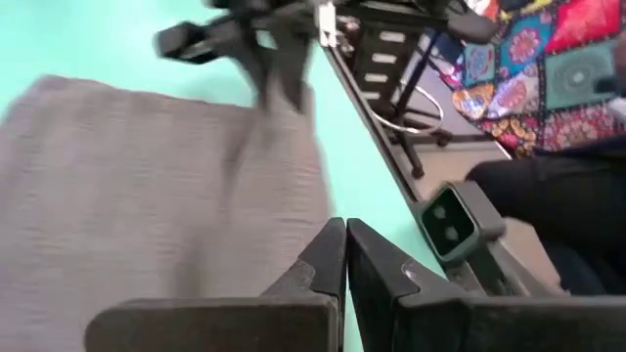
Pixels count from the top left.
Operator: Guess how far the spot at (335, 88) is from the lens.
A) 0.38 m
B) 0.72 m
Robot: A
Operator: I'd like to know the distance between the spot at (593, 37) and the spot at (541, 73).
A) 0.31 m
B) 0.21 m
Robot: A
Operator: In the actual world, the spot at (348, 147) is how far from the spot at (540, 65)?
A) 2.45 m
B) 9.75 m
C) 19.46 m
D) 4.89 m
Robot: A
